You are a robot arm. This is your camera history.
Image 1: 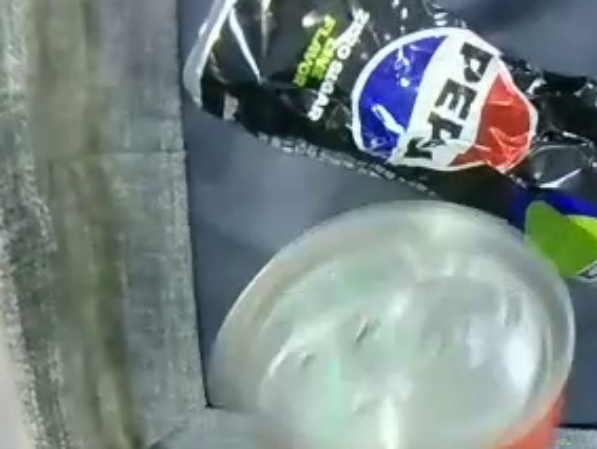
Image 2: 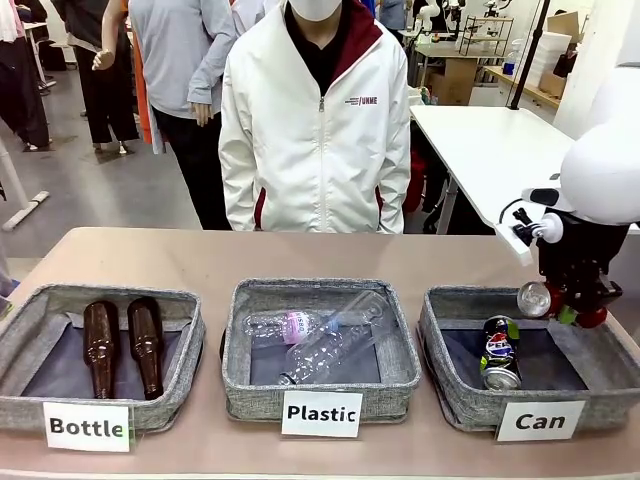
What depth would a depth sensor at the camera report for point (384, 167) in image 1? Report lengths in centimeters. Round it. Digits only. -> 20
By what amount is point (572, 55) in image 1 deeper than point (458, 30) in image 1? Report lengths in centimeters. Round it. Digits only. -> 3
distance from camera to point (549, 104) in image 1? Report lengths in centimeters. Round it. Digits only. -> 19
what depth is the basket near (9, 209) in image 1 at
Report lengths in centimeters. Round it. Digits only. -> 19
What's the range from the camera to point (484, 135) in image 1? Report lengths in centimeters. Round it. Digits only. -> 19
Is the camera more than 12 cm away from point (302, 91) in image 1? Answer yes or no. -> yes
